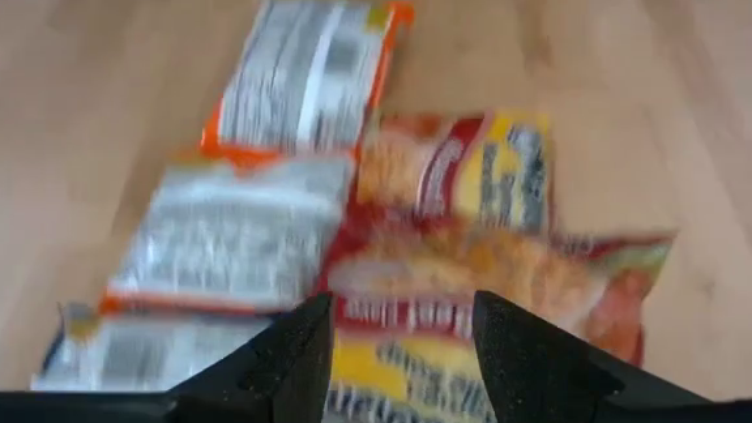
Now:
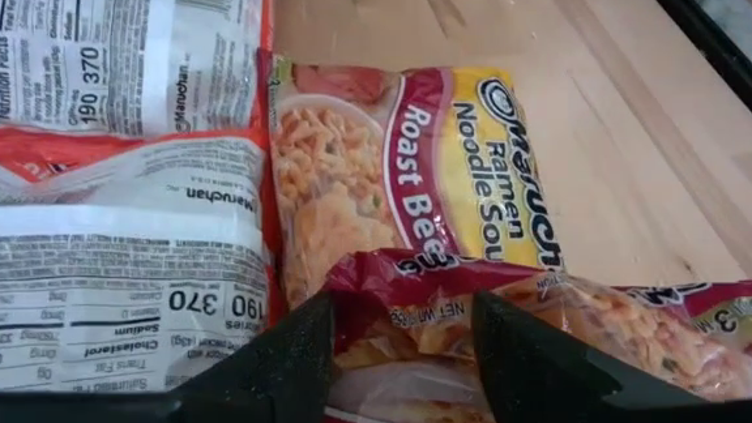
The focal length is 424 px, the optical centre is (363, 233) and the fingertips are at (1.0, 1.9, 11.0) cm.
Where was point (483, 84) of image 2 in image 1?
[512, 130]
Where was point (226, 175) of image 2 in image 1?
[332, 178]
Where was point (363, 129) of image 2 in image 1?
[413, 158]
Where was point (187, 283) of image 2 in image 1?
[295, 231]
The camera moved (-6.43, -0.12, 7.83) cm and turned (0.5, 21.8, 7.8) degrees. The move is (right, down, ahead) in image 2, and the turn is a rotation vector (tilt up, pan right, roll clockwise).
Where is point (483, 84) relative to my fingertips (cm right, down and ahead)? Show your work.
Same point in image 1: (512, 130)
Lens distortion: small
Corrected for the turn = (512, 130) rotated by (-0.5, -21.8, -7.8) degrees = (331, 131)
Disparity in x = 331 - 483 = -152 px
Pixels from centre = 331 - 363 = -32 px
Depth = (focal length × move right - pixels from centre × move ahead) / disparity = (424 × (-6.43) - (-32) × 7.83) / (-152) = (-2726.32 - (-250.56)) / (-152) = -2475.76 / (-152) = 16.3 cm
Right of the camera = (x - centre x) × depth / focal length = (483 - 363) × 16.3 / 424 = 4.6 cm
Down from the camera = (y - centre y) × depth / focal length = (84 - 233) × 16.3 / 424 = -5.7 cm
Offset = (right, down, depth) - fingertips = (4.6, -5.7, 16.3) - (1.0, 1.9, 11.0) = (3.6, -7.6, 5.3) cm
Would the fingertips close on that exact spot? no
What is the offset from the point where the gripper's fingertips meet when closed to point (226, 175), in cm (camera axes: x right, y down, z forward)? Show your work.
Same point in image 1: (332, 178)
Lens distortion: small
Corrected for the turn = (332, 178) rotated by (-0.5, -21.8, -7.8) degrees = (149, 193)
Disparity in x = 149 - 226 = -77 px
Pixels from centre = 149 - 363 = -214 px
Depth = (focal length × move right - pixels from centre × move ahead) / disparity = (424 × (-6.43) - (-214) × 7.83) / (-77) = (-2726.32 - (-1675.62)) / (-77) = -1050.7 / (-77) = 13.6 cm
Right of the camera = (x - centre x) × depth / focal length = (226 - 363) × 13.6 / 424 = -4.4 cm
Down from the camera = (y - centre y) × depth / focal length = (175 - 233) × 13.6 / 424 = -1.9 cm
Offset = (right, down, depth) - fingertips = (-4.4, -1.9, 13.6) - (1.0, 1.9, 11.0) = (-5.4, -3.8, 2.6) cm
Would the fingertips close on that exact spot? no
